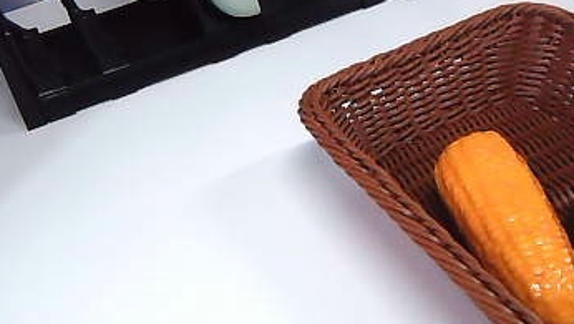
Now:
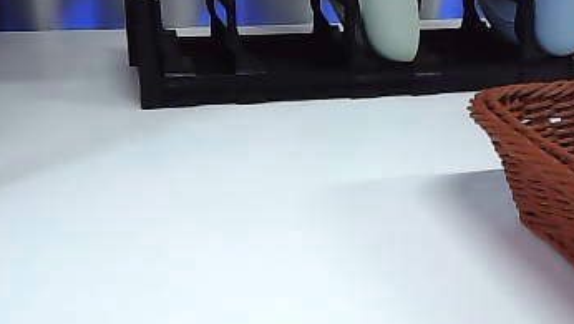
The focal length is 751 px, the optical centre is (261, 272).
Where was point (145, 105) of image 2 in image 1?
[30, 126]
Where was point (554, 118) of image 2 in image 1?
[376, 90]
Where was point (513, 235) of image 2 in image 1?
[361, 207]
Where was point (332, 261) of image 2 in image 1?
[217, 272]
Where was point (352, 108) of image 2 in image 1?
[216, 77]
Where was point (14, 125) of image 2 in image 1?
out of view
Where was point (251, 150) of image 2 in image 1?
[134, 157]
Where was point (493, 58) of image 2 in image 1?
out of view
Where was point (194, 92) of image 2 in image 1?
[71, 100]
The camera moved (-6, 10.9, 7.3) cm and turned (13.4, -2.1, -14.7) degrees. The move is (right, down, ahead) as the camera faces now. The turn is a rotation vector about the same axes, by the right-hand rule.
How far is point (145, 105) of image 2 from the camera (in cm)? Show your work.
In image 1: (30, 126)
Lens distortion: small
Corrected for the turn = (30, 126) rotated by (-13.4, 2.1, 14.7) degrees = (86, 254)
Parallax in y = 254 - 105 = 149 px
Pixels from centre = 254 - 272 = -18 px
Depth = (focal length * move down - pixels from centre * move ahead) / parallax = (751 * 10.9 - (-18) * 7.3) / 149 = (8185.9 - (-131.4)) / 149 = 8317.3 / 149 = 55.8 cm
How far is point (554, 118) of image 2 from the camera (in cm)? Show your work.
In image 1: (376, 90)
Lens distortion: small
Corrected for the turn = (376, 90) rotated by (-13.4, 2.1, 14.7) degrees = (421, 304)
Parallax in y = 304 - 118 = 186 px
Pixels from centre = 304 - 272 = 32 px
Depth = (focal length * move down - pixels from centre * move ahead) / parallax = (751 * 10.9 - 32 * 7.3) / 186 = (8185.9 - 233.6) / 186 = 7952.3 / 186 = 42.8 cm
